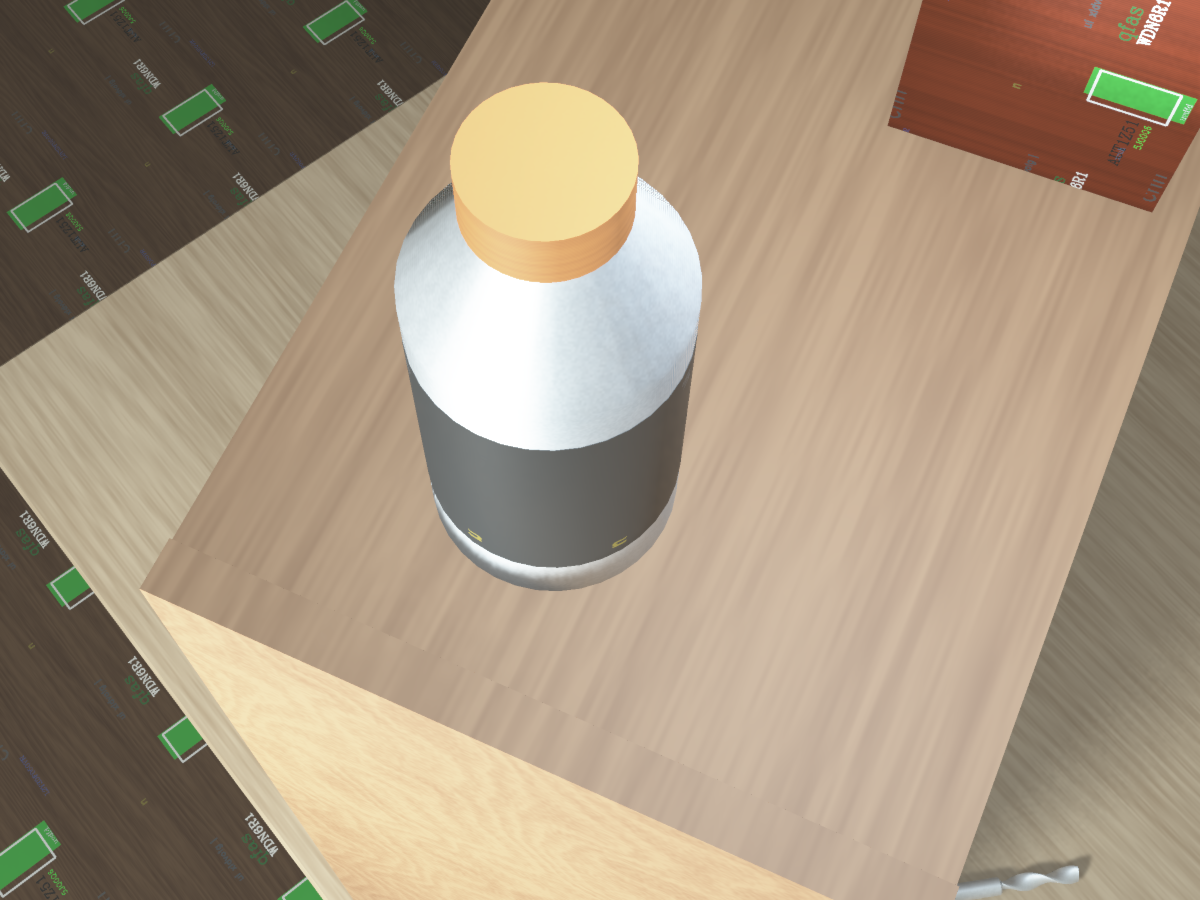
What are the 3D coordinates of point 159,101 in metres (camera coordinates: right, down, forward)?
(-0.577, -0.456, 2.266)

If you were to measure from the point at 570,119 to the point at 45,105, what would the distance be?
2.147 meters

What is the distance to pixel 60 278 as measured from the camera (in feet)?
7.073

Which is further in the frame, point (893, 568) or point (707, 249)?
point (707, 249)

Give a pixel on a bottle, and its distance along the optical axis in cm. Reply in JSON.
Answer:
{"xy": [550, 340], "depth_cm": 29.0}

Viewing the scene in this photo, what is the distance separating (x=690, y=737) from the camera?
0.366 m

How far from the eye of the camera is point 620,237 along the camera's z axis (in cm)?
28.0

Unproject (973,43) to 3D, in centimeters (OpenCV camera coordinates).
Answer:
(8.4, -9.2, 39.2)

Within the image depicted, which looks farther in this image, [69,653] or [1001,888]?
[69,653]

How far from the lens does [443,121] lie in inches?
16.91

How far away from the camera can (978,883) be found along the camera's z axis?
92.8cm

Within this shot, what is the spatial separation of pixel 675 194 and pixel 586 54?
0.154ft

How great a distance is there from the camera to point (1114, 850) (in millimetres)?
945

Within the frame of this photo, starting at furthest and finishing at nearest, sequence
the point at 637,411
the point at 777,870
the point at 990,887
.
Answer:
the point at 990,887
the point at 777,870
the point at 637,411

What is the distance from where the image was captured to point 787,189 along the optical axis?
42.3 cm

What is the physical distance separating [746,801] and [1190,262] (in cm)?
83.7

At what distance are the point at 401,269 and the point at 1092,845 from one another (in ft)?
2.457

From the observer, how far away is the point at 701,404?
398 mm
